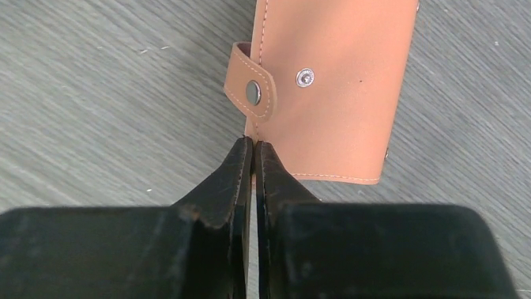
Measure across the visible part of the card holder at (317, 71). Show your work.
True span ≈ 8.0 cm
Edge pixels: (233, 47), (401, 82)
Span in the image = sqrt((401 - 233)^2 + (82 - 47)^2) = 172 px
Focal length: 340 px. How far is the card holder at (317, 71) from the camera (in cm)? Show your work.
Depth = focal length * true span / span in the image = 340 * 8.0 / 172 = 15.8 cm
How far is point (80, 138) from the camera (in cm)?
17.1
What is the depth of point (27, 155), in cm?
17.1
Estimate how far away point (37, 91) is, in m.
0.16
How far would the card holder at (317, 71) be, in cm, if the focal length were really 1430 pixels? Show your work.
Depth = focal length * true span / span in the image = 1430 * 8.0 / 172 = 66.5 cm
